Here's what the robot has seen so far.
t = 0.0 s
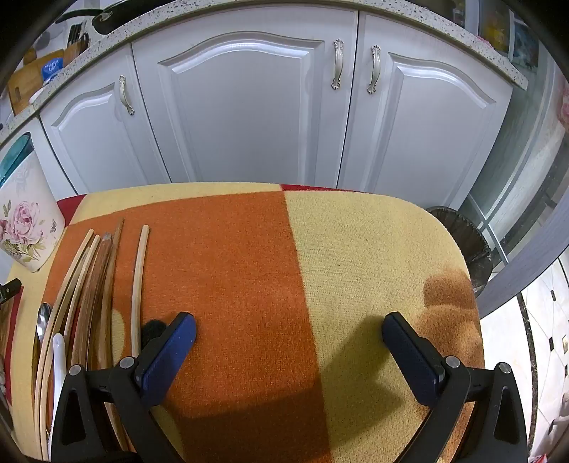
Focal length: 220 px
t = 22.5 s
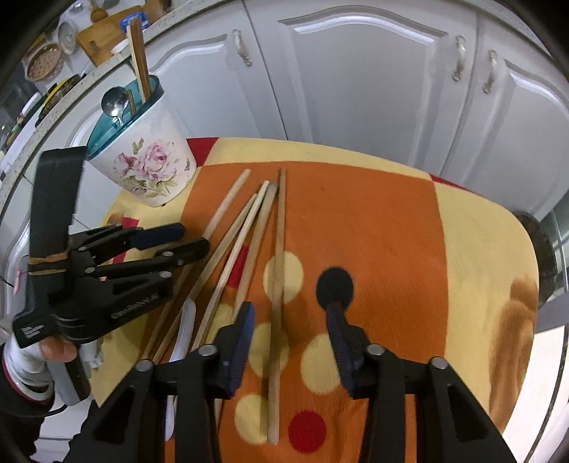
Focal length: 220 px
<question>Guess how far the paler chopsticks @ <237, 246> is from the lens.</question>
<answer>roughly 179 millimetres</answer>
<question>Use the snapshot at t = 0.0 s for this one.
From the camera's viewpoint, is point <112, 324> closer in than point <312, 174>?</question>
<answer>yep</answer>
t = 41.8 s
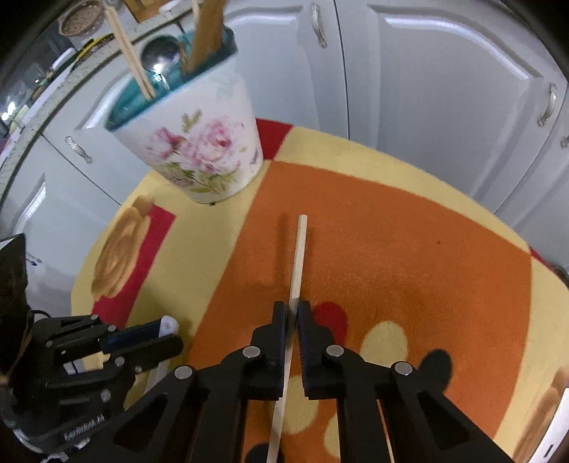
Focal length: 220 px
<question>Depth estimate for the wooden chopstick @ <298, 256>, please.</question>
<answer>roughly 142 millimetres</answer>
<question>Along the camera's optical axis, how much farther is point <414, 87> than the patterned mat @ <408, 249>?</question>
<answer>roughly 137 millimetres</answer>
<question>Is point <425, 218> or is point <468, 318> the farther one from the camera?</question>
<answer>point <425, 218></answer>
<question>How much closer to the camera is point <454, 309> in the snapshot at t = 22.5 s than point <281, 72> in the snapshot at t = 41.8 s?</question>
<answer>276 millimetres</answer>
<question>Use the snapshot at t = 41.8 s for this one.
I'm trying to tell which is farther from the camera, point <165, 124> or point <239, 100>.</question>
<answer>point <239, 100></answer>
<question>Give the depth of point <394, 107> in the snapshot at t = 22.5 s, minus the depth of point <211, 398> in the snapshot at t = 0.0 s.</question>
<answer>274 millimetres</answer>
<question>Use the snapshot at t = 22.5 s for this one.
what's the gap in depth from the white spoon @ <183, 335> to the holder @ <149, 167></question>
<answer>roughly 33 millimetres</answer>
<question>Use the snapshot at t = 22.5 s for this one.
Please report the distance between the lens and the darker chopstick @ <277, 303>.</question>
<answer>roughly 156 millimetres</answer>
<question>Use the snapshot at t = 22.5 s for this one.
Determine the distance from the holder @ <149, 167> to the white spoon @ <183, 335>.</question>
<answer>roughly 170 millimetres</answer>
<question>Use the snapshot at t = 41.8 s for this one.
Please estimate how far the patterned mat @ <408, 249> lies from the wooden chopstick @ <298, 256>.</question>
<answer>roughly 77 millimetres</answer>
